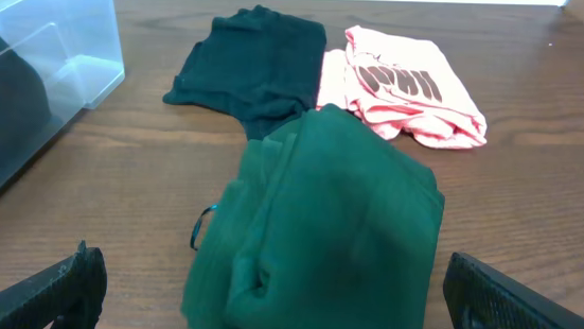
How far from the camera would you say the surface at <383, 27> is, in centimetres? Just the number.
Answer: 50.6
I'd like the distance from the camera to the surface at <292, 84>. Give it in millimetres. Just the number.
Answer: 358
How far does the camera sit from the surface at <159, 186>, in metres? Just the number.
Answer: 0.279
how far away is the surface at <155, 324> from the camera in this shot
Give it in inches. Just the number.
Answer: 8.2
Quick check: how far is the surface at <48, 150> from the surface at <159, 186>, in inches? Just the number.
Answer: 4.5
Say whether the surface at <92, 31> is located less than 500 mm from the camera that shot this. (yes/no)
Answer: Yes.
